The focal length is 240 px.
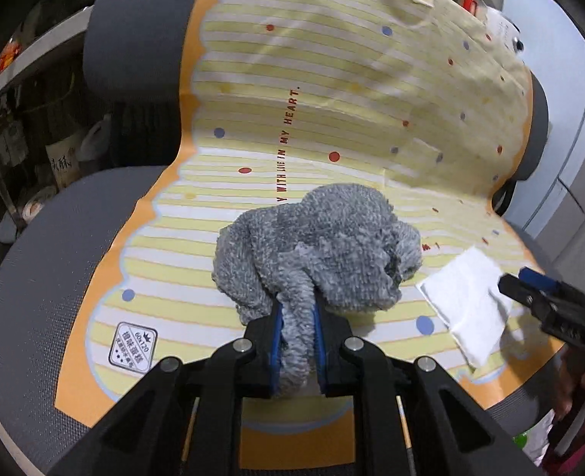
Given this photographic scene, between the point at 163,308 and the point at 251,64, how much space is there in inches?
10.30

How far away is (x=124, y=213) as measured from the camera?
0.18 metres

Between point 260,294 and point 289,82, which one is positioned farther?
point 289,82

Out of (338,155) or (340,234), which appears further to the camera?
(338,155)

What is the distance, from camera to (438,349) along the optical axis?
4.69 inches

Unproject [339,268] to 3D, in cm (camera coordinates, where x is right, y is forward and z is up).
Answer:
(2.0, 10.0, -1.3)

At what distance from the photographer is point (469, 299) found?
0.16m

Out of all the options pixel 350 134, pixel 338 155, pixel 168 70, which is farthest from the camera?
pixel 338 155

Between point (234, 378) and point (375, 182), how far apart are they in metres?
0.31

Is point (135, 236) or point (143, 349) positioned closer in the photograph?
point (143, 349)

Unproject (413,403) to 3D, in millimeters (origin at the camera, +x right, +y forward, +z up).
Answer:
(38, 54, -53)

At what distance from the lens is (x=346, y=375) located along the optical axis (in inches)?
2.52

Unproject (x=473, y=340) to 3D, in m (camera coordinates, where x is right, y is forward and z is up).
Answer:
(0.138, 0.127, -0.077)

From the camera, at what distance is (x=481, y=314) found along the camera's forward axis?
5.74 inches

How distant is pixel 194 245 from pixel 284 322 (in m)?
0.10

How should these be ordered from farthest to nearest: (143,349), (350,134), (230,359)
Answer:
(350,134), (143,349), (230,359)

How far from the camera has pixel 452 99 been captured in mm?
229

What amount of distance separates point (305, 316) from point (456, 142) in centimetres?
35.2

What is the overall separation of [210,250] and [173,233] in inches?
1.48

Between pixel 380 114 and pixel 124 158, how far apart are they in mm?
356

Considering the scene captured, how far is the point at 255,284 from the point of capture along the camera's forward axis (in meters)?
0.11

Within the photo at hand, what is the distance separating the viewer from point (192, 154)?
0.914 feet

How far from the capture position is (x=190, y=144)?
0.28 meters
